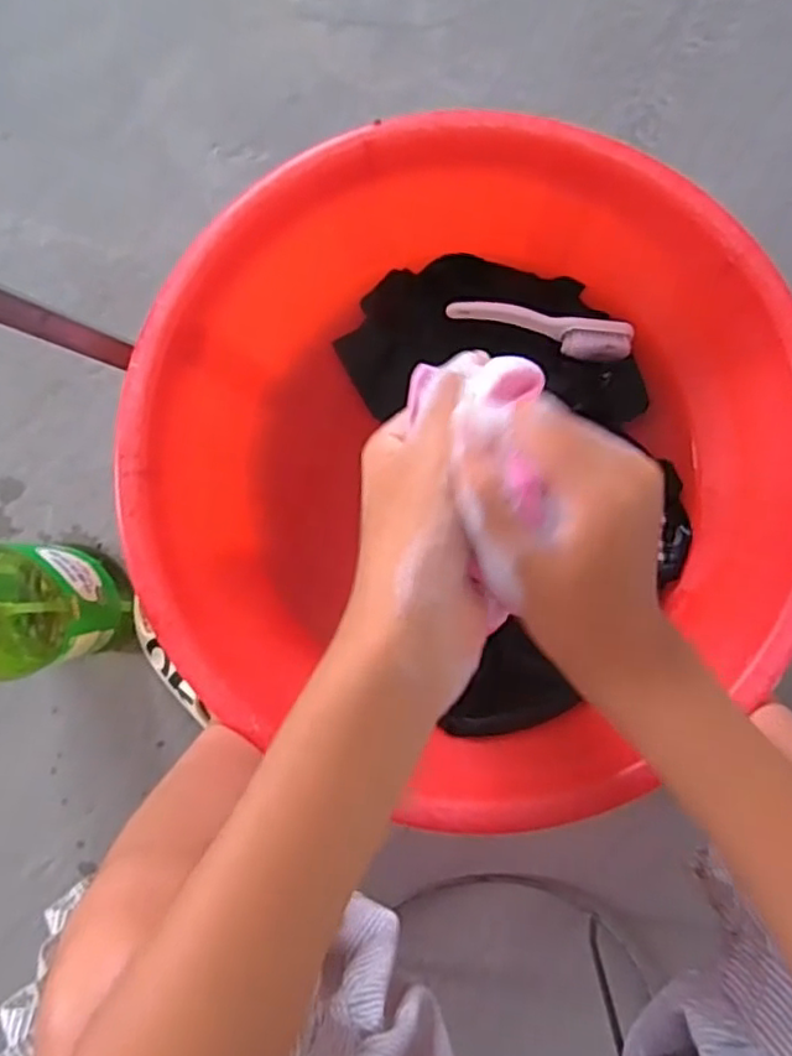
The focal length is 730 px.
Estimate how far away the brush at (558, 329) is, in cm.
74.4
